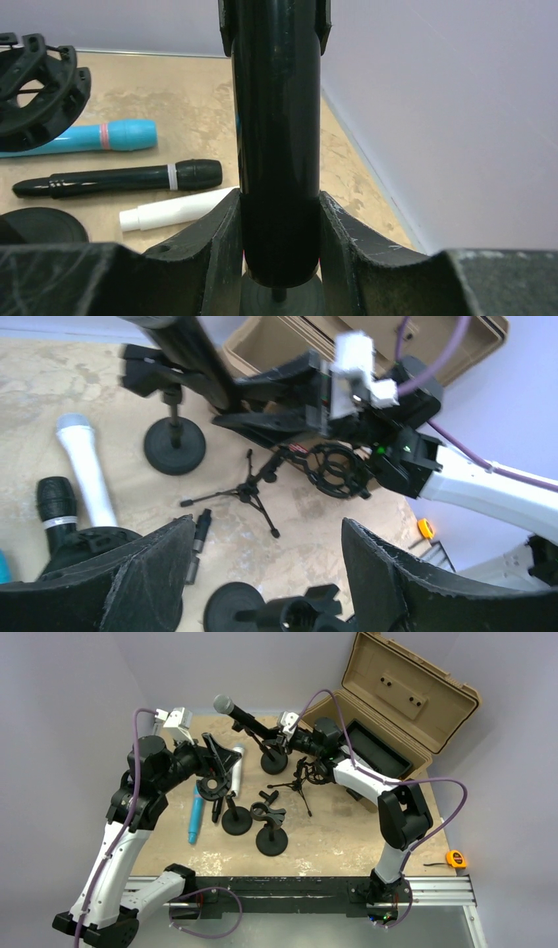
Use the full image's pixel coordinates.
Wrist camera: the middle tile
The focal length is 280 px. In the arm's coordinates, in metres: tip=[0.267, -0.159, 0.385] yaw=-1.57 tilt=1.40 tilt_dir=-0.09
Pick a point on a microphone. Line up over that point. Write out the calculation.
Microphone: pixel (191, 349)
Going straight down, the gripper lands at: (161, 600)
Error right in the picture: about -0.057 m (measured parallel to the ground, though from here the point appears right of the landing spot)
Error up in the picture: about 0.120 m
Picture right, in the arm's axes = (cos(yaw), sin(yaw)) = (cos(-1.57), sin(-1.57)) = (0.001, -1.000)
Picture up, in the arm's axes = (-sin(yaw), cos(yaw)) = (1.000, 0.001)
Move = error right * picture right + error up * picture up = -0.057 * (0.001, -1.000) + 0.120 * (1.000, 0.001) = (0.120, 0.057) m
Goal = tip + move = (0.267, -0.159) + (0.120, 0.057) = (0.387, -0.102) m
Length of the move = sqrt(0.120^2 + 0.057^2) = 0.133 m
Lined up before the move (within 0.02 m)? 0.133 >= 0.02, so no
